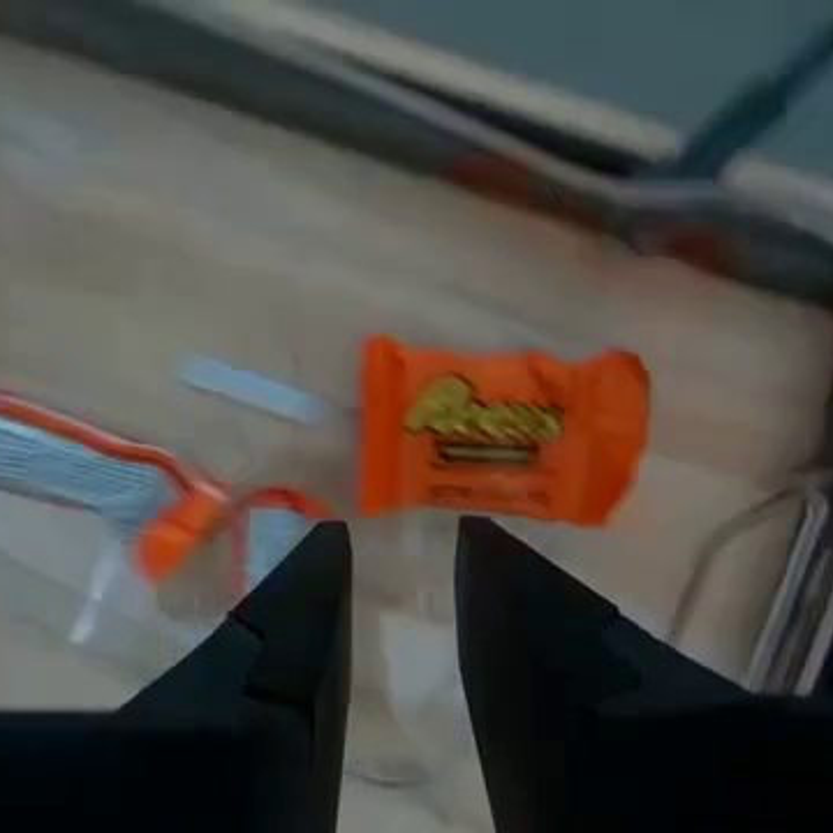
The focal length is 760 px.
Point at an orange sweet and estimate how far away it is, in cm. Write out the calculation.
Location: (505, 433)
Edge pixels: (359, 424), (645, 439)
Size in pixels = √((645 − 359)² + (439 − 424)²) = 286 px
Real size ≈ 7.9 cm
Depth = focal length × real size ÷ size in pixels = 760 × 7.9 ÷ 286 = 21.0 cm
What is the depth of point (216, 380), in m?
0.236
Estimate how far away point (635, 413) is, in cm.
20.7
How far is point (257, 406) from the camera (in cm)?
23.5
